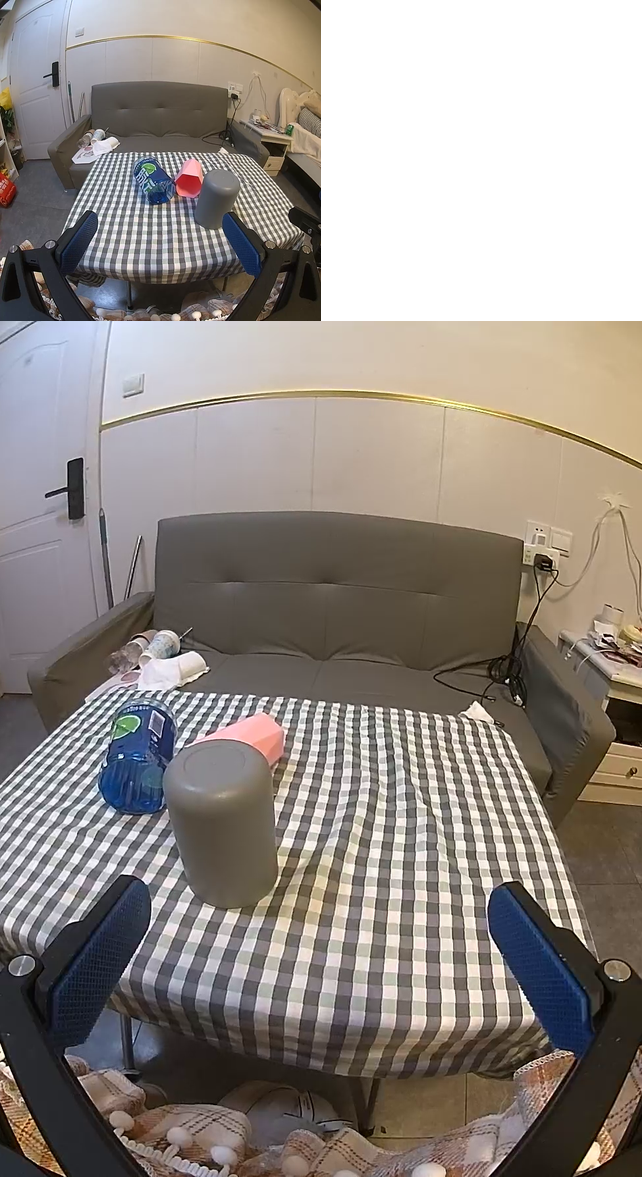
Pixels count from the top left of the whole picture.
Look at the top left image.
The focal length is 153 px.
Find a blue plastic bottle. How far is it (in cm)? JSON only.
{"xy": [154, 181], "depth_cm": 29.4}
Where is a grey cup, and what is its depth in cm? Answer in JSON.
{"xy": [216, 198], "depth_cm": 23.2}
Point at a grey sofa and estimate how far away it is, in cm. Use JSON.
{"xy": [160, 123], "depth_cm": 117.6}
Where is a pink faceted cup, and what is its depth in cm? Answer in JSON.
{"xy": [188, 181], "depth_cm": 33.1}
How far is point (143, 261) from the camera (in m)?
0.21
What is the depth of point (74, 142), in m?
0.93
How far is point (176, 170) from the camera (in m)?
0.44
